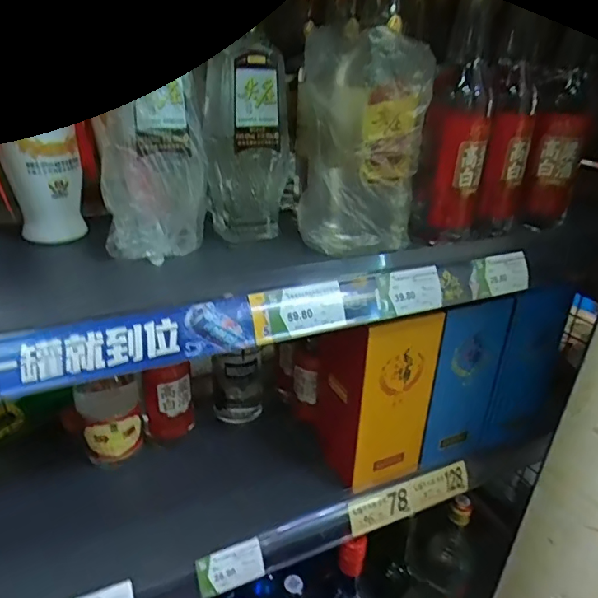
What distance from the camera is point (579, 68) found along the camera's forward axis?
495 mm

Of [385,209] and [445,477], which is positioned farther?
[445,477]

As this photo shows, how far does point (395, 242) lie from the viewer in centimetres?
48.6

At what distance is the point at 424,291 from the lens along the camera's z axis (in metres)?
0.467

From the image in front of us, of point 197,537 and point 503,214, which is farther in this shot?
point 197,537

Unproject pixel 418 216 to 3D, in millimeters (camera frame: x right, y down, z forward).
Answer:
(123, -85, 512)

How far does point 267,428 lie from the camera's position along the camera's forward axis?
681mm

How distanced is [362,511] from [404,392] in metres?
0.159

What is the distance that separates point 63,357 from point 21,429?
37.1 cm

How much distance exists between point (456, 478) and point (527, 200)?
14.21 inches

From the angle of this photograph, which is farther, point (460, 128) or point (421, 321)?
point (421, 321)

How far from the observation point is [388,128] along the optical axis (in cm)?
42.9

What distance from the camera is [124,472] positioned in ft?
2.152

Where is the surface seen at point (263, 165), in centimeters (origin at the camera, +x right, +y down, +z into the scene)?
(-3.5, -13.3, 49.8)

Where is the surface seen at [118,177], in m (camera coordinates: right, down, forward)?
(-0.151, -0.101, 0.416)

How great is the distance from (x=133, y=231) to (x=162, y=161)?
0.065 metres

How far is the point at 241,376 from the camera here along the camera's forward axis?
647 mm

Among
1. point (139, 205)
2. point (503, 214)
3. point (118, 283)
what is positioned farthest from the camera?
point (503, 214)

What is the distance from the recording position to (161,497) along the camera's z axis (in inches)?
25.78

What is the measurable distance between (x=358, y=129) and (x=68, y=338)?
0.281m

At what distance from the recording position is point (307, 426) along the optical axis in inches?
26.59

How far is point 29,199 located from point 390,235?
0.339 metres

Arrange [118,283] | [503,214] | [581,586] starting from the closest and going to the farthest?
[118,283]
[503,214]
[581,586]
